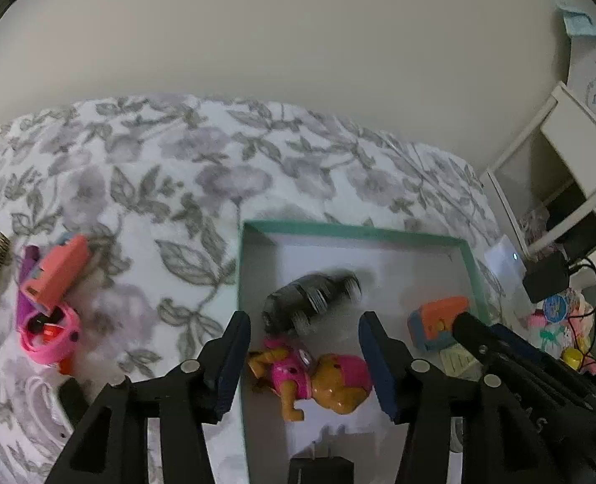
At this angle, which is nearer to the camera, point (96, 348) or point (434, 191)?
point (96, 348)

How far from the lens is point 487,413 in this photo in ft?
0.149

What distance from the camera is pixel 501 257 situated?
0.251 metres

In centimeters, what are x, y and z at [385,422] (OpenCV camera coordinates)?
(6.6, 13.5, 15.0)

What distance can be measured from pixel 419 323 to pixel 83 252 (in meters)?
0.270

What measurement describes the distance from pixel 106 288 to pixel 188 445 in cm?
16.5

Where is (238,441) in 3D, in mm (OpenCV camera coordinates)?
(-40, 130, 127)

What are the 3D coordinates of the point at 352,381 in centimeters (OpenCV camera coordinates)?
(3.1, 7.9, 12.8)

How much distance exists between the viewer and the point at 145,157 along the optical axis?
0.719 ft

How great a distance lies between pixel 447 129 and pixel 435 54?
14.1cm

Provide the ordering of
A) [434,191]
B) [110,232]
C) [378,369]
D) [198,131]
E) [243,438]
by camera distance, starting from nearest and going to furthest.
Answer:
[378,369], [243,438], [110,232], [198,131], [434,191]

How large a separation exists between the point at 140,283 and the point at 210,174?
118 millimetres

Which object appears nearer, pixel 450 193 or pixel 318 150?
pixel 318 150

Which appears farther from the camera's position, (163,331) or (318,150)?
(318,150)

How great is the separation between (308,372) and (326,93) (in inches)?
13.39

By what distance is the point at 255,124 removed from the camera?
0.278 m

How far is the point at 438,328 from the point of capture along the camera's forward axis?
178 mm

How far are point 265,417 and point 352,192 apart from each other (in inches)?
8.64

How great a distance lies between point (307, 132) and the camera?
0.294 m

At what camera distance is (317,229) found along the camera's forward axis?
0.197m

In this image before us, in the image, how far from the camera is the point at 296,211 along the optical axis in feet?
0.751

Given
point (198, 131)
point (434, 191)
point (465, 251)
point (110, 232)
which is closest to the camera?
point (110, 232)

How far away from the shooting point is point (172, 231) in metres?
0.190
